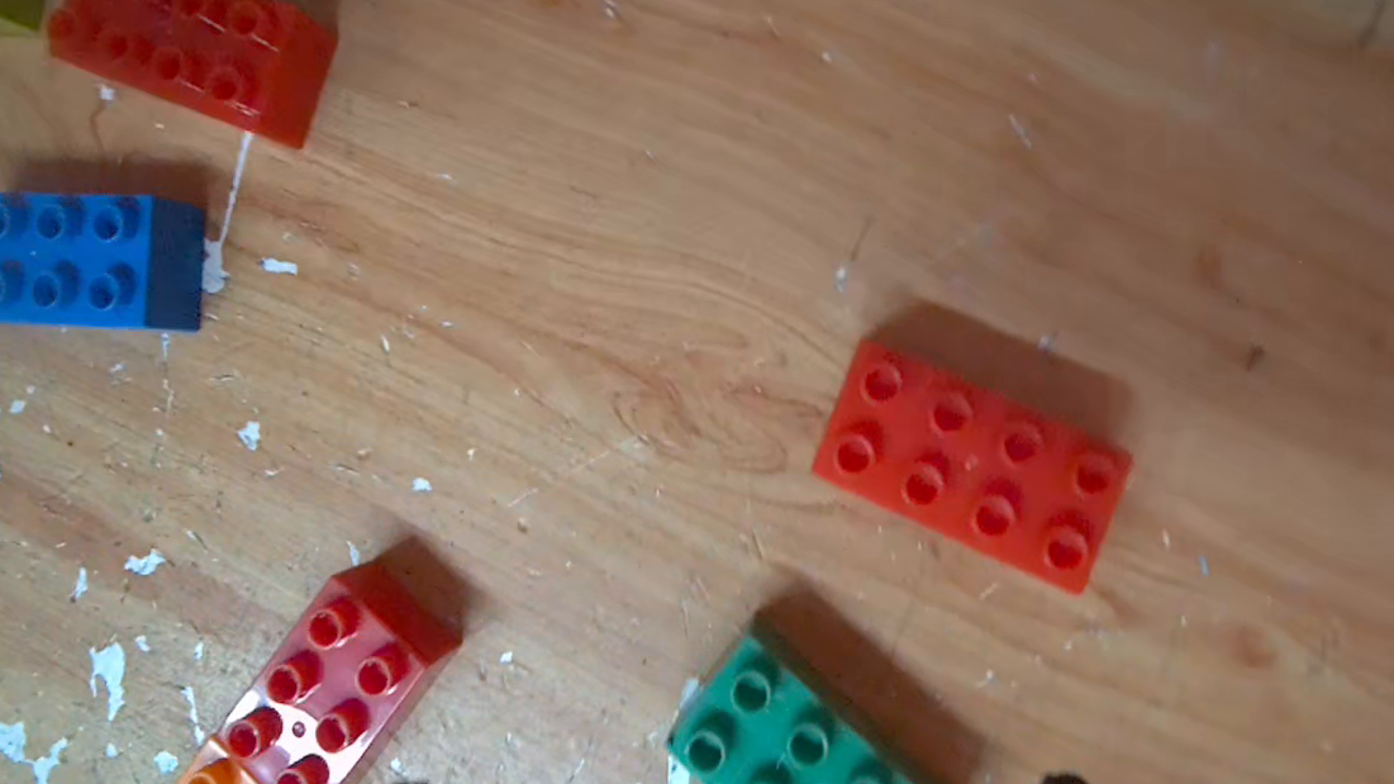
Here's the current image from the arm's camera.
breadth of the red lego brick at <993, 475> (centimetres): 3
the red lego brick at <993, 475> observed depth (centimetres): 19
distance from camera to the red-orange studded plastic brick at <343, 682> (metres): 0.21
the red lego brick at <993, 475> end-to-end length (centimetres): 6
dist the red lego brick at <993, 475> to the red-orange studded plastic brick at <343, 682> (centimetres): 16
